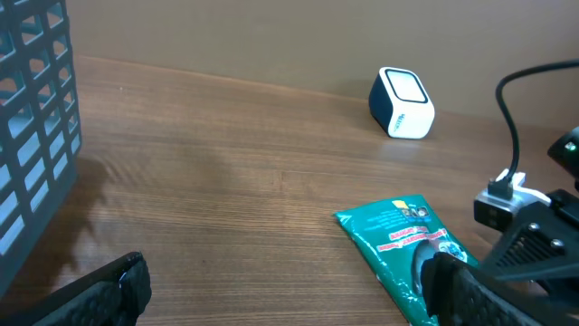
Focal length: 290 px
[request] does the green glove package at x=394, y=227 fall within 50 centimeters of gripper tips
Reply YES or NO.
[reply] YES
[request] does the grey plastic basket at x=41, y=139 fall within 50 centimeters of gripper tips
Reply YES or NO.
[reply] YES
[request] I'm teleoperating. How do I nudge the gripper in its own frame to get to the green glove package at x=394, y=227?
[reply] right by 11.6 centimeters, down by 13.4 centimeters, forward by 19.0 centimeters
